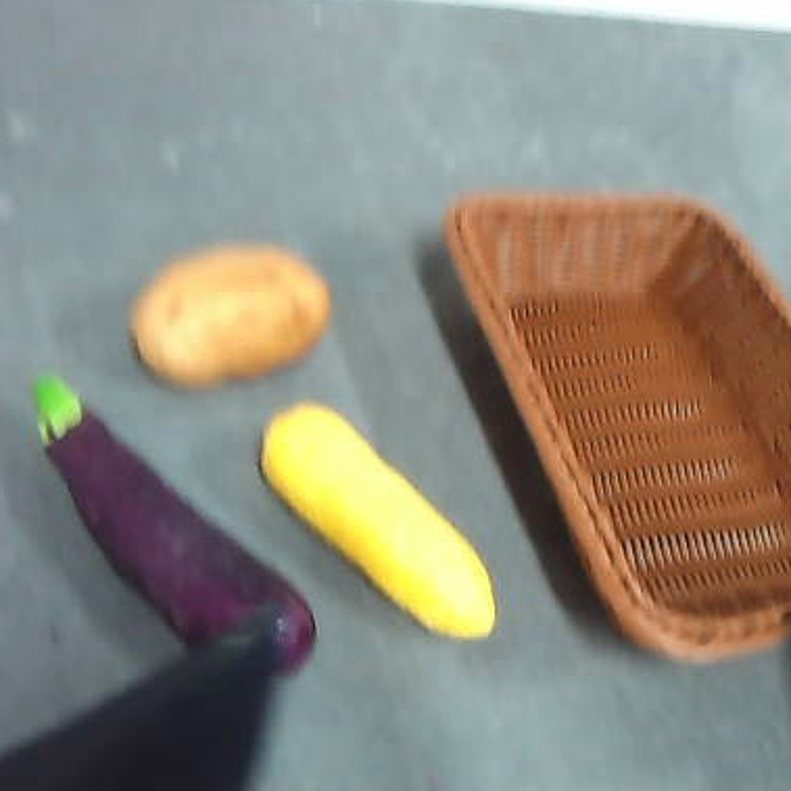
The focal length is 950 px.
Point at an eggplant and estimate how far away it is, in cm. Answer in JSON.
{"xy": [170, 537], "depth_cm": 37.0}
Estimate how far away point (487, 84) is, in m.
0.722
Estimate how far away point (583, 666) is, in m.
0.428
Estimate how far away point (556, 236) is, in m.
0.556
